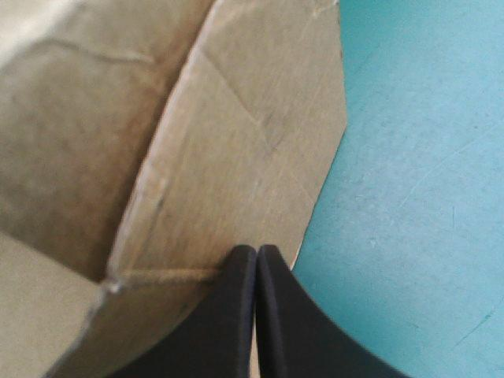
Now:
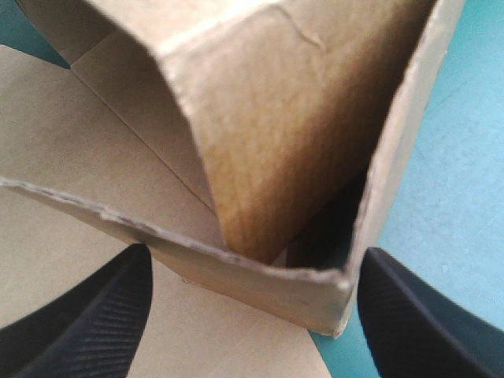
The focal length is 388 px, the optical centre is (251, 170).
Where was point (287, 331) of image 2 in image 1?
hidden
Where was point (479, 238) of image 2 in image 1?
[403, 207]
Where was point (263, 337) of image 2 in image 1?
hidden
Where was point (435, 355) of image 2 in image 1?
on the gripper
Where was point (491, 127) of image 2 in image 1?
[406, 90]
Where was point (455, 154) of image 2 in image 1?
[374, 125]
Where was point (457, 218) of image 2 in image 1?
[381, 191]
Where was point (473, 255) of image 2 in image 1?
[398, 226]
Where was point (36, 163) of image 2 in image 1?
out of view
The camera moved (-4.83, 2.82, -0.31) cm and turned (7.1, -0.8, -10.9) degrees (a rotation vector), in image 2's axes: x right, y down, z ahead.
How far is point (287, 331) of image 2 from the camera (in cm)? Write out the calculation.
Match in image 1: hidden, so can't triangulate
Depth ≈ 22.6 cm
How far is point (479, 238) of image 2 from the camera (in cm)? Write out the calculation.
Match in image 1: (403, 207)
Lens distortion: small
With the camera's turn undone = (403, 207) rotated by (-7.1, 0.8, 10.9) degrees = (398, 286)
Parallax in x = 398 − 479 = -81 px
Pixels from centre = 398 − 251 = 147 px
Depth = (focal length × move right − pixels from centre × move ahead) / parallax = (388 × (-4.83) − 147 × (-0.31)) / (-81) = (-1874.04 − (-45.57)) / (-81) = -1828.47 / (-81) = 22.6 cm
